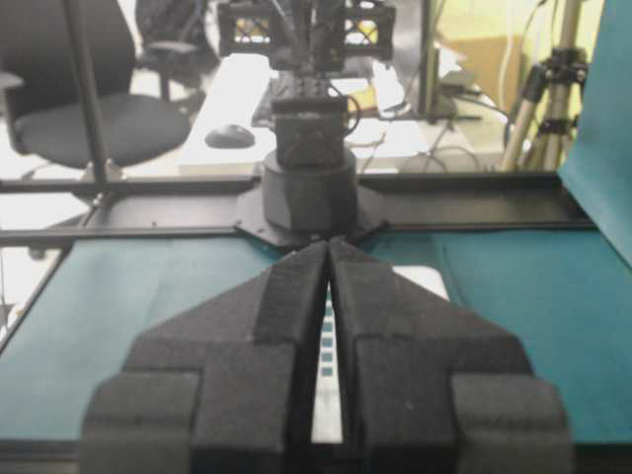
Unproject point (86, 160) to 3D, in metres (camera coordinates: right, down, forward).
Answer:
(-0.518, -0.195, 1.476)

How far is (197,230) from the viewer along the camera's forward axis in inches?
30.40

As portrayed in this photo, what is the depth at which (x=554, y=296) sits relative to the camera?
25.89 inches

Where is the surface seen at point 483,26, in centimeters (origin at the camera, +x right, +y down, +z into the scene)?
(60.1, -76.4, 223.0)

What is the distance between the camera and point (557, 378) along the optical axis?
55.0 cm

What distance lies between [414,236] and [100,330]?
1.213 ft

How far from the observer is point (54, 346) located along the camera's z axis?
0.598 m

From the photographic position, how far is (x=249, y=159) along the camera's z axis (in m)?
1.067

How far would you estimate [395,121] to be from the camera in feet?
4.256

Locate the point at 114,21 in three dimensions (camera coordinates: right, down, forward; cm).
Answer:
(-51.0, -58.0, 165.6)

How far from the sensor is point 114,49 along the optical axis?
168.9 centimetres

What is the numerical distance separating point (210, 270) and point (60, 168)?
3.390 ft

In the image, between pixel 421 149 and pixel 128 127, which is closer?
pixel 421 149

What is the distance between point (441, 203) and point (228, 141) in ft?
1.400

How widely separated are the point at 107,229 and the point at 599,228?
595 mm

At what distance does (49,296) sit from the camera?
2.184 feet

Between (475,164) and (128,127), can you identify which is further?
(128,127)

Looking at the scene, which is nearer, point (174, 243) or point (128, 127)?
point (174, 243)

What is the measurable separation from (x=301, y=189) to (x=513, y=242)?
0.258 metres

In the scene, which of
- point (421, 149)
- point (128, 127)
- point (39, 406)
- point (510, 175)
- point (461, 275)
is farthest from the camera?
point (128, 127)

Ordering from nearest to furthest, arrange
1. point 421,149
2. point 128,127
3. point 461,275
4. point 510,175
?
1. point 461,275
2. point 510,175
3. point 421,149
4. point 128,127

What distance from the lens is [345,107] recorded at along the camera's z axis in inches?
27.64

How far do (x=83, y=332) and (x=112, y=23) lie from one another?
4.160 ft
